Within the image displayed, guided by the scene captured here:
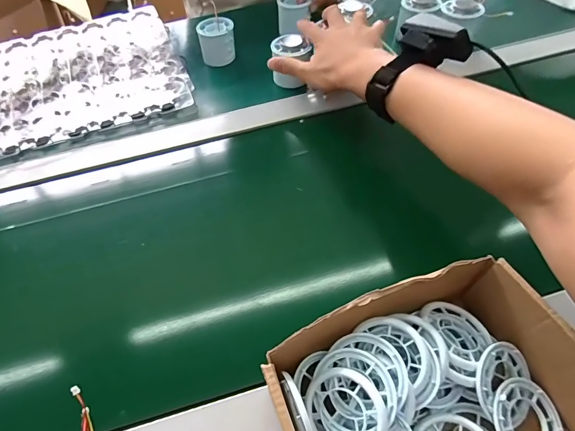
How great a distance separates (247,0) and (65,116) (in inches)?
18.45

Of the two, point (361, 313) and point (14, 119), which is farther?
point (14, 119)

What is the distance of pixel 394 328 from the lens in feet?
0.959

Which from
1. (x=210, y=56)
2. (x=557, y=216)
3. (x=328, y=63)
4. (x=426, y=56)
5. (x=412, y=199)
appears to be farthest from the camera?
(x=210, y=56)

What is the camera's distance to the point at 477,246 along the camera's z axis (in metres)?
0.461

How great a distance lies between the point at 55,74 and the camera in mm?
537

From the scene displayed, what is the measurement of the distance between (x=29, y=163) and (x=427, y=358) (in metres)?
0.507

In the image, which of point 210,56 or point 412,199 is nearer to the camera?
point 412,199

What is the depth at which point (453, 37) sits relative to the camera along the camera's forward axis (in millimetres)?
359

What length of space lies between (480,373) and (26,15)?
1.315 meters

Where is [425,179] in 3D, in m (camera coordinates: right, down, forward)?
(0.169, -0.046, 0.494)

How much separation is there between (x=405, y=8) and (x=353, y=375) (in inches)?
20.67

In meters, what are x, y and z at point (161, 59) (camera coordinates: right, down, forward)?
(-0.198, -0.245, 0.561)

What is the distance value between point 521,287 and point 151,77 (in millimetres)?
511

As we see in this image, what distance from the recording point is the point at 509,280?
28.9 centimetres

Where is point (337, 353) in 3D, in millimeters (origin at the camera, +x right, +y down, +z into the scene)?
(35, 101, 281)

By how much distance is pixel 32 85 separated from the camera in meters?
0.522

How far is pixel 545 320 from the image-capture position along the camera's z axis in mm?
275

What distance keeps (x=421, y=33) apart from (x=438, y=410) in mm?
327

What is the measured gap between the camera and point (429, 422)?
0.283 m

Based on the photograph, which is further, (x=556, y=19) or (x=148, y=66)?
(x=556, y=19)

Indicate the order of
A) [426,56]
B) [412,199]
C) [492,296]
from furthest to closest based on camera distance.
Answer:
[412,199]
[426,56]
[492,296]

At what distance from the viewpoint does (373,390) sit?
0.260 m
